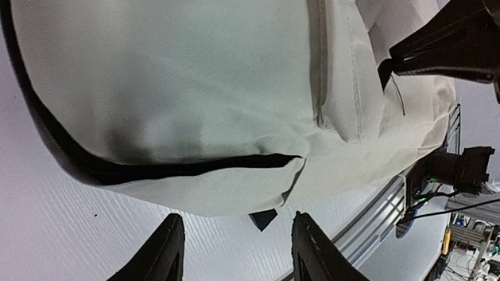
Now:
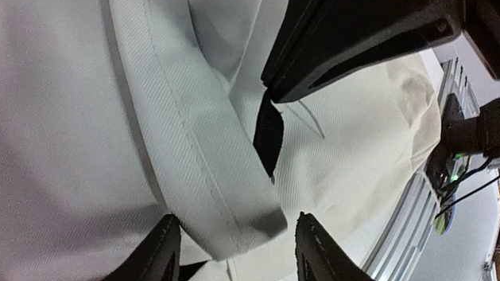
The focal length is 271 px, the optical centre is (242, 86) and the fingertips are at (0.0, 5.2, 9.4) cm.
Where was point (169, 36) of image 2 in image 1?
out of view
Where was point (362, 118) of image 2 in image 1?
[413, 98]
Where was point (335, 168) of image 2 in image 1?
[394, 119]
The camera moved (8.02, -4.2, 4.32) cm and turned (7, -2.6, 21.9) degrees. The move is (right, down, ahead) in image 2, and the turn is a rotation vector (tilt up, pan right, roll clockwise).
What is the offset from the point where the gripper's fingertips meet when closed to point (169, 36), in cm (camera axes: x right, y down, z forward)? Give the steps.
In image 1: out of view, so can't triangulate
Depth ≈ 11.3 cm
Right of the camera = (x - centre x) * depth / focal length = (169 - 242) * 11.3 / 271 = -3.0 cm
Down from the camera = (y - centre y) * depth / focal length = (36 - 86) * 11.3 / 271 = -2.1 cm
Offset = (right, down, depth) - fingertips = (-3.0, -2.1, 11.3) - (0.0, 5.2, 9.4) = (-3.0, -7.3, 1.9) cm
Between the fingers? no
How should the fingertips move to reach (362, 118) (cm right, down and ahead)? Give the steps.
In image 1: (413, 98)
Lens distortion: too large to triangulate
Depth ≈ 14.5 cm
Right of the camera ≈ 6.9 cm
Down from the camera ≈ 1.8 cm
Offset = (right, down, depth) - fingertips = (6.9, 1.8, 14.5) - (0.0, 5.2, 9.4) = (6.9, -3.4, 5.1) cm
Between the fingers? no
